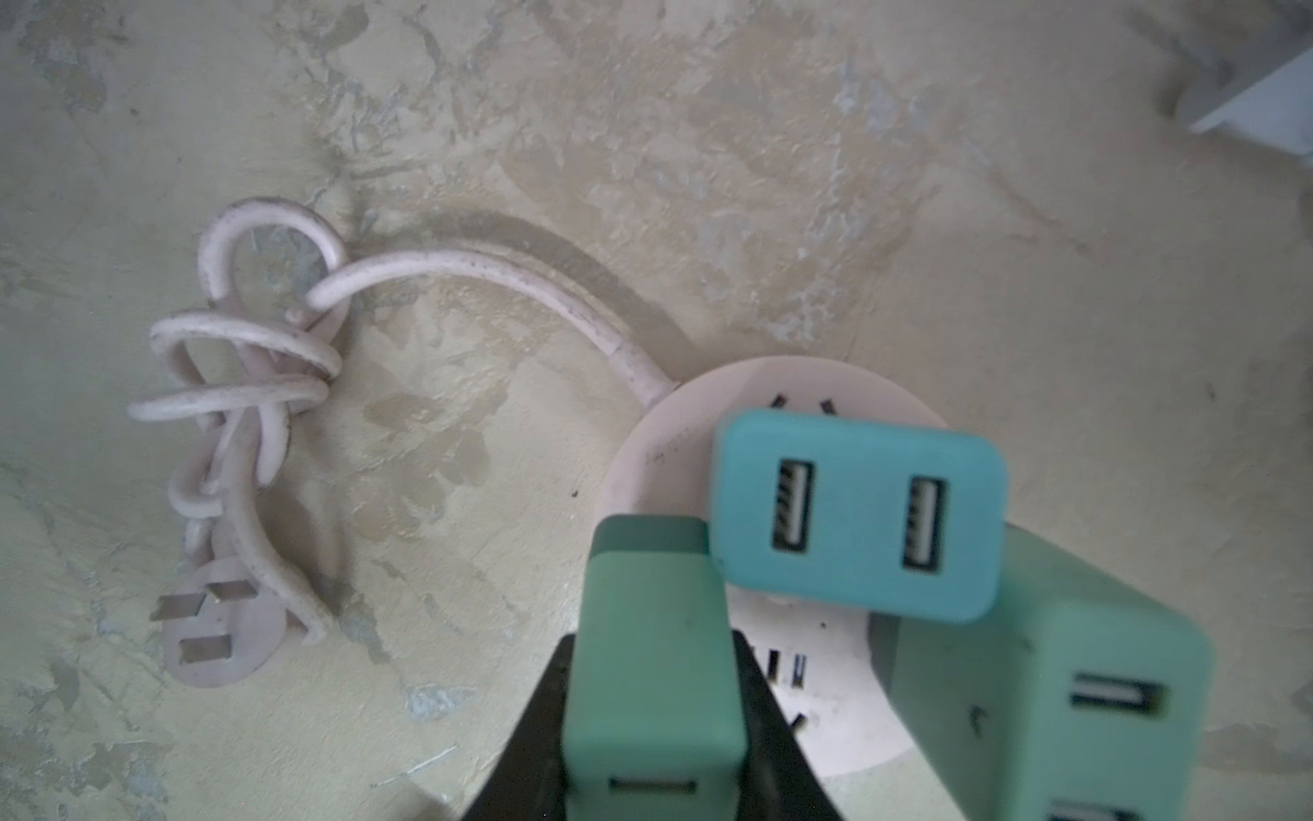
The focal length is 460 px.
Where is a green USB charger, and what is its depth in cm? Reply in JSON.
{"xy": [645, 614], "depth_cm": 7.8}
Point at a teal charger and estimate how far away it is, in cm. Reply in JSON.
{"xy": [859, 511], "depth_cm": 7.5}
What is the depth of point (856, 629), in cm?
11.1
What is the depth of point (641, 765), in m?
0.062
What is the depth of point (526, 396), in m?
0.151
